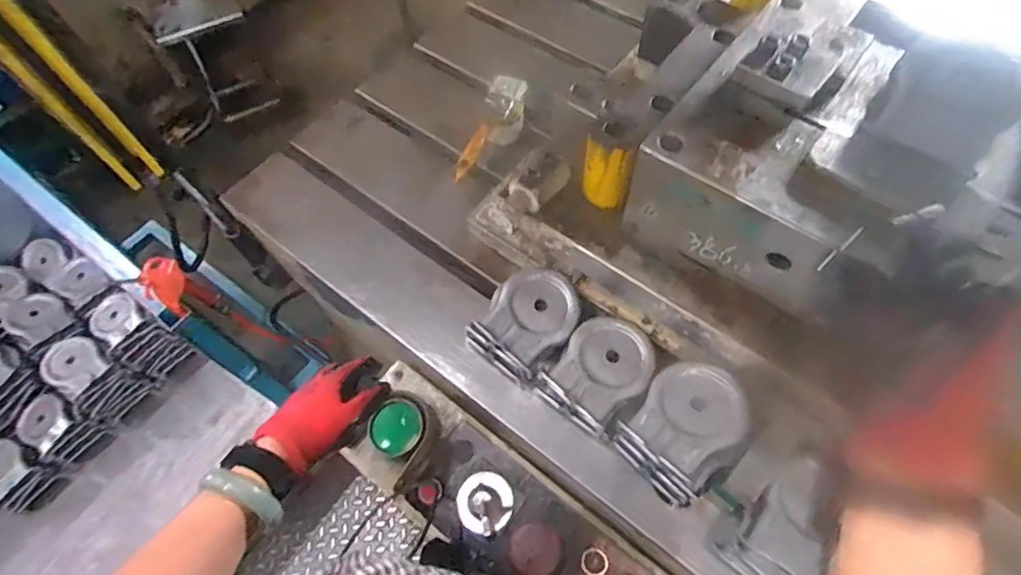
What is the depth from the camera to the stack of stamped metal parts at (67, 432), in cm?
105.2
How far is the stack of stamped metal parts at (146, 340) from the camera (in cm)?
112.0
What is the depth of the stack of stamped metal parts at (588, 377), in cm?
63.5
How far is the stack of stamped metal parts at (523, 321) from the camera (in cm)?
68.3
